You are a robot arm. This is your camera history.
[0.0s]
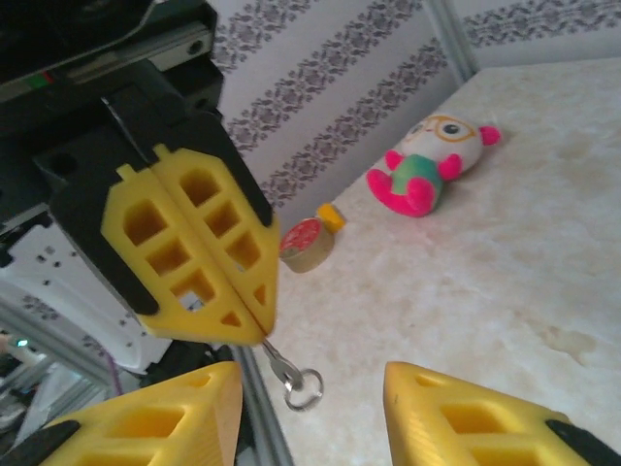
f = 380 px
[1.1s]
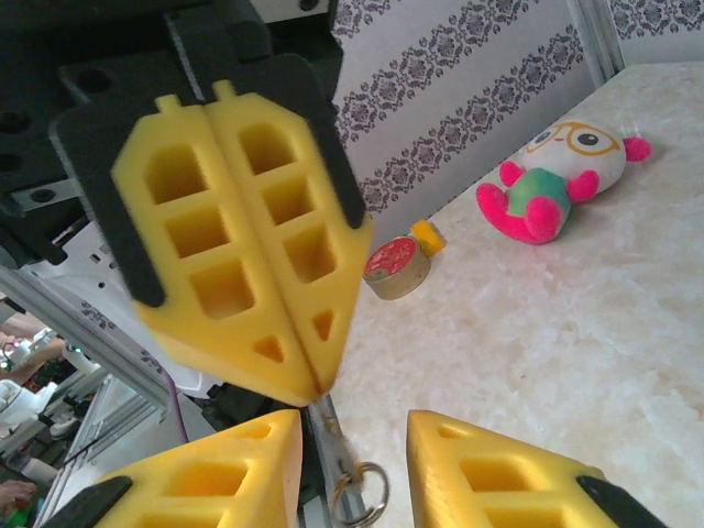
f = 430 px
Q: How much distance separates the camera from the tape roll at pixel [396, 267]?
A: 618 mm
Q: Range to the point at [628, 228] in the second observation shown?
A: 470 mm
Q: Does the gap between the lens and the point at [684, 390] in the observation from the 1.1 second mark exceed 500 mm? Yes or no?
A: no
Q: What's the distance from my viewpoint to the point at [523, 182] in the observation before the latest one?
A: 499 mm
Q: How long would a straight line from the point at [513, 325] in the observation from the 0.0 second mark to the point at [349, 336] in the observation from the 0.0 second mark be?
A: 194 mm
